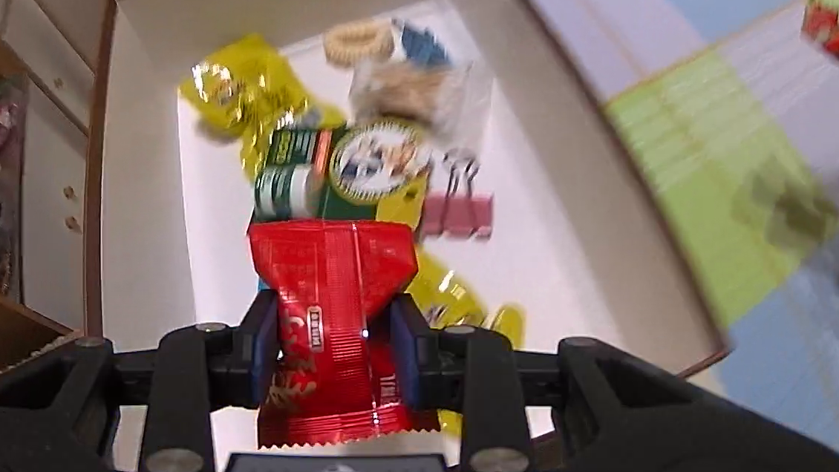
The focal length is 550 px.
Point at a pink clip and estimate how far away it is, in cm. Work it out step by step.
Location: (456, 215)
Edge pixels: (431, 193), (492, 196)
Size in pixels = sqrt((492 - 431)^2 + (196 - 193)^2) = 61 px
Physical size: about 3.8 cm
Depth = focal length * physical size / size in pixels = 550 * 3.8 / 61 = 34.3 cm
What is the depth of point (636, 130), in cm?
33.8
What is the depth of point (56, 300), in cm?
88.1
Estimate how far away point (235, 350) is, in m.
0.107
